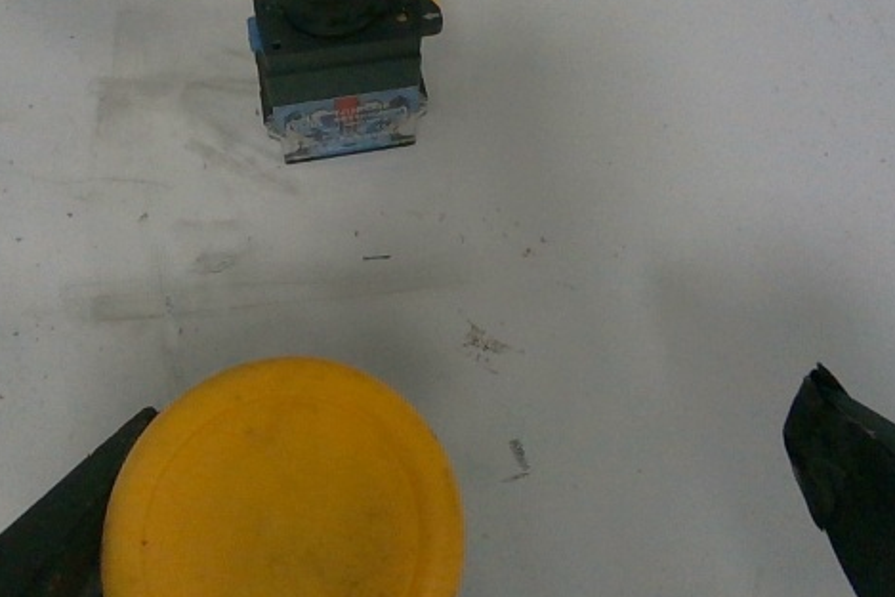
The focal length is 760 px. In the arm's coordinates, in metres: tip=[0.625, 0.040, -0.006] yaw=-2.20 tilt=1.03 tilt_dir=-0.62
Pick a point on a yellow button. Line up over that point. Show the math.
Yellow button: at (283, 523)
Going straight down, the gripper lands at: (428, 496)
Gap right in the image ≈ -0.018 m
Gap up in the image ≈ -0.017 m
Image right, in the arm's axes = (cos(yaw), sin(yaw)) = (cos(-2.20), sin(-2.20)) = (-0.589, -0.808)
Image up, in the arm's axes = (-sin(yaw), cos(yaw)) = (0.808, -0.589)
Move = gap right × image right + gap up × image up = -0.018 × (-0.589, -0.808) + (-0.017) × (0.808, -0.589) = (-0.003, 0.025) m
Target = tip + move = (0.625, 0.040) + (-0.003, 0.025) = (0.622, 0.065) m
Distance to move = √((-0.003)² + 0.025²) = 0.025 m
Already lined up (within 0.02 m)? 0.025 ≥ 0.02, so no
